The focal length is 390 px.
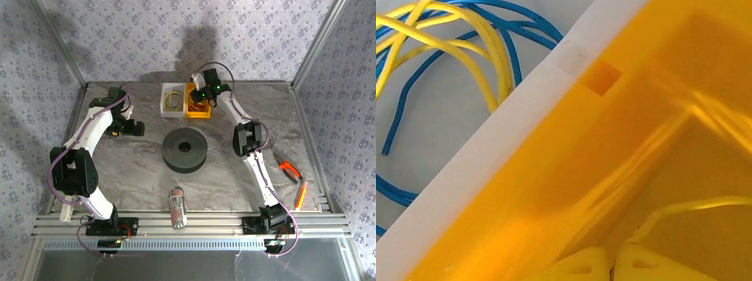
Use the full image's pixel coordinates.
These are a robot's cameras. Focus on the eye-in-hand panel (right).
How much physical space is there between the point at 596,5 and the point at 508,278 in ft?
0.222

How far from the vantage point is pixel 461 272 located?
7.9 centimetres

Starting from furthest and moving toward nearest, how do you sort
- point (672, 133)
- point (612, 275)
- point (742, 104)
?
point (672, 133), point (742, 104), point (612, 275)

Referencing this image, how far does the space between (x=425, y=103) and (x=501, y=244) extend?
125 mm

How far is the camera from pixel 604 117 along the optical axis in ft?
0.273

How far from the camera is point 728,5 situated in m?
0.079

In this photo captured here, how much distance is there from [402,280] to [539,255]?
0.034m

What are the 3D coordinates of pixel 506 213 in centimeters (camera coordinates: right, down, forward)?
(-1.1, 1.4, 8.0)

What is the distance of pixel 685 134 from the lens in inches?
5.63

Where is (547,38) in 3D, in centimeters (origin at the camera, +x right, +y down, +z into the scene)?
(-0.6, -3.8, 14.5)

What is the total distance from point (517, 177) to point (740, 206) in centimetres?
9.0

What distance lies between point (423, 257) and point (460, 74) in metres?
0.122

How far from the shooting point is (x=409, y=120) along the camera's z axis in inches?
7.48

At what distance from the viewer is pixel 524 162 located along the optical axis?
82 mm

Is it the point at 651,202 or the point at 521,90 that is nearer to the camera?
the point at 521,90

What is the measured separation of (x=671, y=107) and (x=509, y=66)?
56 mm

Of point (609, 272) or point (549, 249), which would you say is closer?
point (609, 272)

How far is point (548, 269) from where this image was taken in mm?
82

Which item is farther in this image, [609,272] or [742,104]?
[742,104]

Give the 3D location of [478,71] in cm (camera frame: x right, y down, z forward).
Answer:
(-2.6, -2.1, 12.3)

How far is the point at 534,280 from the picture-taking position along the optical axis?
0.076m

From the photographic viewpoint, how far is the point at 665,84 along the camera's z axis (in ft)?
0.319

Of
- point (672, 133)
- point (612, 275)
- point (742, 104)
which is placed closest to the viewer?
point (612, 275)
